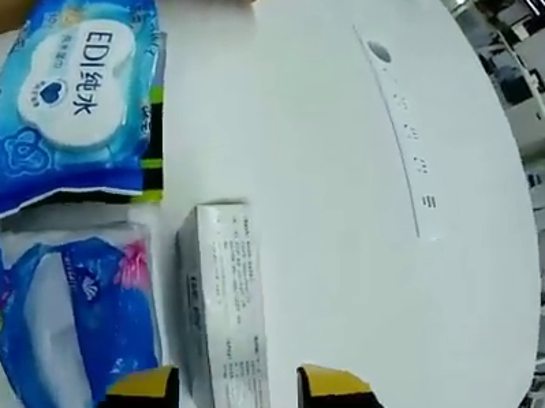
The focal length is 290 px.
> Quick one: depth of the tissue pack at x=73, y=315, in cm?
roughly 9.5 centimetres
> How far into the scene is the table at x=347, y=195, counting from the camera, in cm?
roughly 24.2 centimetres
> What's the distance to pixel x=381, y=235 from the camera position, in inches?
roughly 9.7 inches
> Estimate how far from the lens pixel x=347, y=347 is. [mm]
roughly 207 millimetres
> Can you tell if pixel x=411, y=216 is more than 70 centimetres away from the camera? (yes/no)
no
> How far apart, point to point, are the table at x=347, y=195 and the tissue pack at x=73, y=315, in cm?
roughly 21.6 centimetres
